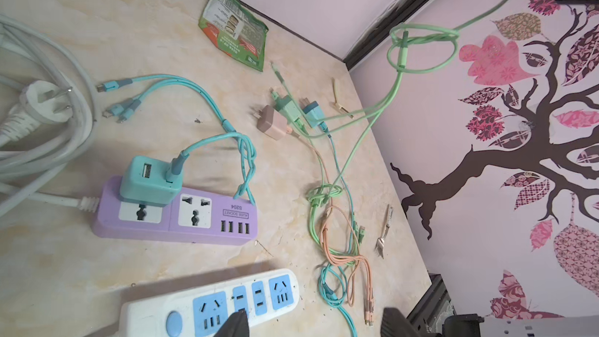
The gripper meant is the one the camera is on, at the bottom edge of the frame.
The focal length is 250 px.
how far in front of the tool tip is the purple power strip at [174, 215], along the approach

About 153 millimeters

Guess how far the teal charger at [148, 182] is from the lens.

About 205 millimeters

Depth to the white power strip at [205, 318], please.

About 241 millimeters

how much left or right till im lined up with the white power strip at [205, 318]

Left: 104 millimeters

Looking at the image, how far left or right of the fingertips is the purple power strip at [174, 215]?

Left: 140 millimeters

